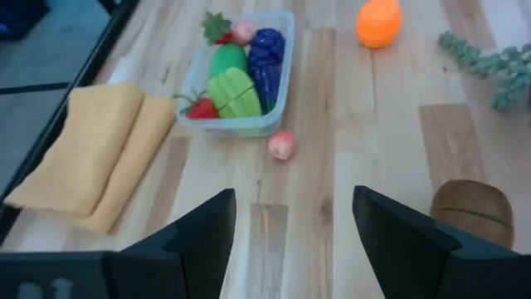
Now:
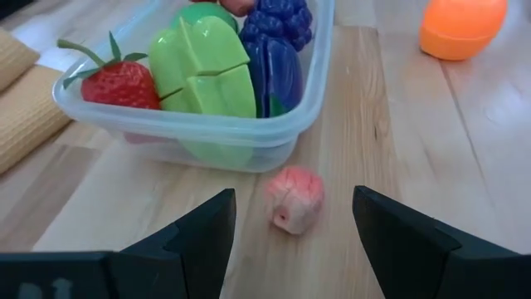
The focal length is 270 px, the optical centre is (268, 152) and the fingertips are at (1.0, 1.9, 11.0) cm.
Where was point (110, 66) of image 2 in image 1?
[197, 103]
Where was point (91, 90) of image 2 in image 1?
[191, 115]
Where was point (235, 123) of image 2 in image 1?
[252, 119]
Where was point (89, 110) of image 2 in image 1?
[191, 123]
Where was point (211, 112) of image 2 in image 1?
[240, 116]
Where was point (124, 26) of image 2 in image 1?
[191, 74]
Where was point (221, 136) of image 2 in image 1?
[247, 125]
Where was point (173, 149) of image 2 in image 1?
[227, 131]
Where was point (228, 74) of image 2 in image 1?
[245, 95]
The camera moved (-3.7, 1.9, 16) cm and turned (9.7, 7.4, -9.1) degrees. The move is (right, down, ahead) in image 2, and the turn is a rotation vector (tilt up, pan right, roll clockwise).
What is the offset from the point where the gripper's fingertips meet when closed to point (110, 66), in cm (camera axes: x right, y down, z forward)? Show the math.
In image 1: (197, 103)
Lens distortion: small
Without the rotation = (197, 103) rotated by (-9.7, -7.4, 9.1) degrees = (165, 134)
Shift in y = 134 - 66 = 68 px
Pixels from centre = 134 - 152 = -18 px
Depth = (focal length * move down - pixels from centre * move ahead) / shift = (270 * 1.9 - (-18) * 16) / 68 = (513 - (-288)) / 68 = 801 / 68 = 11.8 cm
Right of the camera = (x - centre x) * depth / focal length = (110 - 268) * 11.8 / 270 = -6.9 cm
Down from the camera = (y - centre y) * depth / focal length = (66 - 152) * 11.8 / 270 = -3.8 cm
From the fingertips = (right, down, depth) - fingertips = (-6.9, -3.8, 11.8) - (1.0, 1.9, 11.0) = (-7.9, -5.7, 0.8) cm
Between the fingers? no
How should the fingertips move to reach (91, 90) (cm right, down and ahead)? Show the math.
In image 1: (191, 115)
Lens distortion: small
Without the rotation = (191, 115) rotated by (-9.7, -7.4, 9.1) degrees = (157, 145)
Shift in x = 157 - 91 = 66 px
Pixels from centre = 157 - 268 = -111 px
Depth = (focal length * move right - pixels from centre * move ahead) / shift = (270 * (-3.7) - (-111) * 16) / 66 = (-999 - (-1776)) / 66 = 777 / 66 = 11.8 cm
Right of the camera = (x - centre x) * depth / focal length = (91 - 268) * 11.8 / 270 = -7.7 cm
Down from the camera = (y - centre y) * depth / focal length = (90 - 152) * 11.8 / 270 = -2.7 cm
From the fingertips = (right, down, depth) - fingertips = (-7.7, -2.7, 11.8) - (1.0, 1.9, 11.0) = (-8.7, -4.6, 0.8) cm
Between the fingers? no
